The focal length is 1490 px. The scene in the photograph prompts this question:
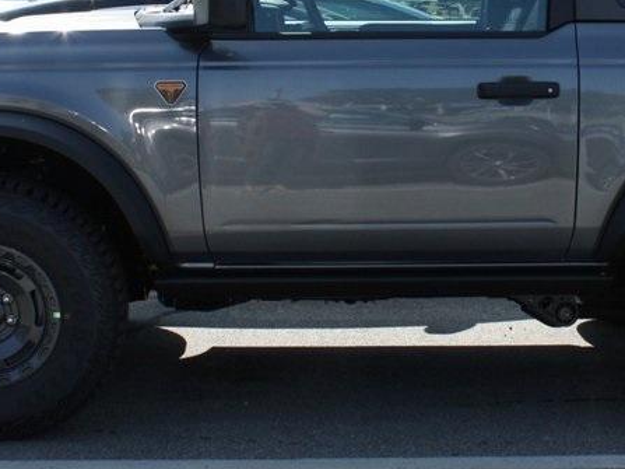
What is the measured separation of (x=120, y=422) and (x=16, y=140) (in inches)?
44.6

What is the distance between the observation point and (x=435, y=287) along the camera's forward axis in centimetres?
530

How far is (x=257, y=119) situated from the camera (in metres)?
5.18

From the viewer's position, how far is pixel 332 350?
22.0ft

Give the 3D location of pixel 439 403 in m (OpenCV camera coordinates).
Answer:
(0.50, 0.66, 5.88)

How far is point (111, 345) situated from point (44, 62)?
1019 millimetres

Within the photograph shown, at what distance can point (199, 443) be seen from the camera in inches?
214

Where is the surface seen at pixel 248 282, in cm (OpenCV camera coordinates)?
(-23, 17, 530)

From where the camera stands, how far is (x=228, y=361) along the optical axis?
6516 mm

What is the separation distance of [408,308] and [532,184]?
7.31 ft

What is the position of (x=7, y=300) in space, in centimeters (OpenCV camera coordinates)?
(-107, 23, 535)

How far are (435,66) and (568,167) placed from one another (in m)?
0.59

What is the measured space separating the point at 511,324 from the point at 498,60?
7.17 feet

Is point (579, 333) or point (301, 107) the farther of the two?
point (579, 333)

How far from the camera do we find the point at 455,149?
5166 mm

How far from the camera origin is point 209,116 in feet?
17.0

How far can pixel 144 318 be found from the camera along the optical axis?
7236 millimetres

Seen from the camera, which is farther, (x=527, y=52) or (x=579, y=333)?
(x=579, y=333)

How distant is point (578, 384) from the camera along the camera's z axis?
6.11m

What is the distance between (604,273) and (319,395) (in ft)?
4.33

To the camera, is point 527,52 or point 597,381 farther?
point 597,381
